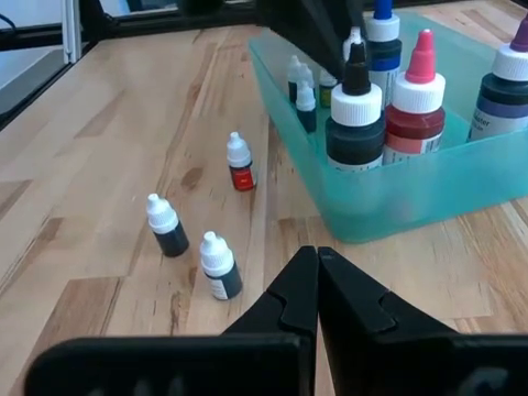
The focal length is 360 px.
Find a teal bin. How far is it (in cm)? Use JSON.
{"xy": [375, 202], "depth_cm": 20.7}
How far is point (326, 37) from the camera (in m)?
0.237
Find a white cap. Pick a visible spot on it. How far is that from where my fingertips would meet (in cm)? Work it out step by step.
Where the fingertips would meet: pixel (320, 261), depth ~ 10.9 cm
White cap: pixel (217, 254), depth ~ 19.6 cm
Ahead = object depth - fingertip depth = 19.6 - 10.9 = 8.7 cm
Right of the fingertips ~ -4.8 cm
Down from the fingertips ~ 1.1 cm
Total distance = sqrt(ahead**2 + right**2 + down**2) = sqrt(8.7**2 + (-4.8)**2 + 1.1**2) = 10.0 cm
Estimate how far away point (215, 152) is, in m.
0.339
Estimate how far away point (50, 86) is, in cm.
50.3
